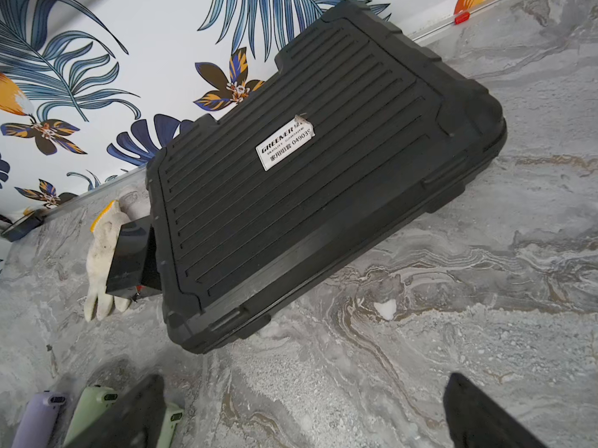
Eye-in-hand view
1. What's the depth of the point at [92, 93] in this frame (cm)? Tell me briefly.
The point at [92, 93] appears at a camera distance of 47.4 cm.
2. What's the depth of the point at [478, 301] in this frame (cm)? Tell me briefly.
The point at [478, 301] appears at a camera distance of 24.7 cm.
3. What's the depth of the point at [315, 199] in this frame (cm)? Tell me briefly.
The point at [315, 199] appears at a camera distance of 27.1 cm.
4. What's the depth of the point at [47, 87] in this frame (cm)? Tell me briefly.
The point at [47, 87] appears at a camera distance of 45.8 cm.
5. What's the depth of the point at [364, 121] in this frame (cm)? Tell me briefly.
The point at [364, 121] appears at a camera distance of 28.1 cm.
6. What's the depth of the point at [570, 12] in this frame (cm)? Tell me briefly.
The point at [570, 12] appears at a camera distance of 31.5 cm.
